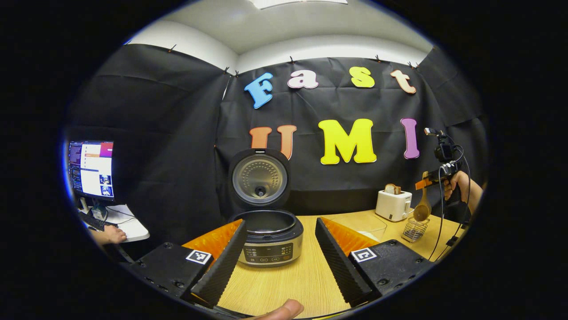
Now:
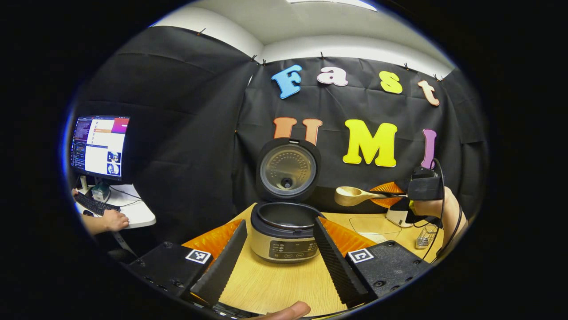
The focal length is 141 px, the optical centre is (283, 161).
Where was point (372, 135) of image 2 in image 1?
[348, 133]
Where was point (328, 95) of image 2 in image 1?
[300, 99]
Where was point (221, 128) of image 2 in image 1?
[200, 143]
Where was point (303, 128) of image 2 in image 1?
[278, 136]
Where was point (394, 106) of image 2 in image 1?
[368, 101]
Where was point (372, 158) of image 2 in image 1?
[351, 156]
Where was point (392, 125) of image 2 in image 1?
[367, 120]
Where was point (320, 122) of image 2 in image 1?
[294, 128]
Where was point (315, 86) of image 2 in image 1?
[286, 92]
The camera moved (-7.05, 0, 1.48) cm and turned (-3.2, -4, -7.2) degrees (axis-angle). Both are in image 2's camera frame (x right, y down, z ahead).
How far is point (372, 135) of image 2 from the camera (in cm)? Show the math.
Match in image 1: (348, 133)
Lens distortion: too large to triangulate
Depth by eye ≈ 66.2 cm
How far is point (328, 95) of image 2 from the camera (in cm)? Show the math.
Match in image 1: (300, 99)
Lens distortion: too large to triangulate
Depth by eye ≈ 78.4 cm
